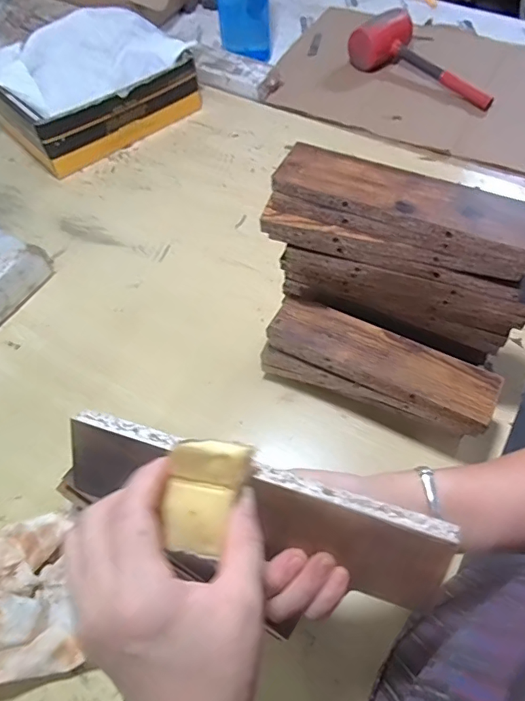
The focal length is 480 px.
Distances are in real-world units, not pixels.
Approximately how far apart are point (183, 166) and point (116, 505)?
731 mm

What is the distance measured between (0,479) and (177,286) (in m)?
0.332

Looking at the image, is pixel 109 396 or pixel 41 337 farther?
pixel 41 337

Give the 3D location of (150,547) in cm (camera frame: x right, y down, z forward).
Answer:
(-5.1, 9.0, 21.7)

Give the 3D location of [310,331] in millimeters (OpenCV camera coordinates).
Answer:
(52, -19, 523)

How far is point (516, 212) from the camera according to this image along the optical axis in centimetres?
41.4

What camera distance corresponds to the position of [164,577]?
212 millimetres

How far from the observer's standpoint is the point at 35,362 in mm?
627

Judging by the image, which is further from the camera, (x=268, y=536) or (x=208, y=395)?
(x=208, y=395)

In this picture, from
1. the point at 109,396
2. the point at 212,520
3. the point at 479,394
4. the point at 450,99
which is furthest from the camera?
the point at 450,99

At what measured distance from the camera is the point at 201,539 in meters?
0.251

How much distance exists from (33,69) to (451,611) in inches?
38.77

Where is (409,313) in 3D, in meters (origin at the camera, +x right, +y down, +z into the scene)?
(0.156, -0.039, 0.505)

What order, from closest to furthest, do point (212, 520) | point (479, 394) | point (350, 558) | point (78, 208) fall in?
1. point (212, 520)
2. point (350, 558)
3. point (479, 394)
4. point (78, 208)

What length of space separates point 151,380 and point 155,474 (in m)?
0.358

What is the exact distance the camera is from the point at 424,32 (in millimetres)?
1118

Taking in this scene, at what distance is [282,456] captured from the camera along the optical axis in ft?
1.764

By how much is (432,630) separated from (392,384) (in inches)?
8.84

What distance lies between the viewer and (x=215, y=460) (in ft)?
0.823

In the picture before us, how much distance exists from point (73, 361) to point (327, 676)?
0.454m

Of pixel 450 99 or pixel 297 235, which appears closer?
pixel 297 235

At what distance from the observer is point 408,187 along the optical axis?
1.437 feet

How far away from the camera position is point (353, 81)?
1.028 meters
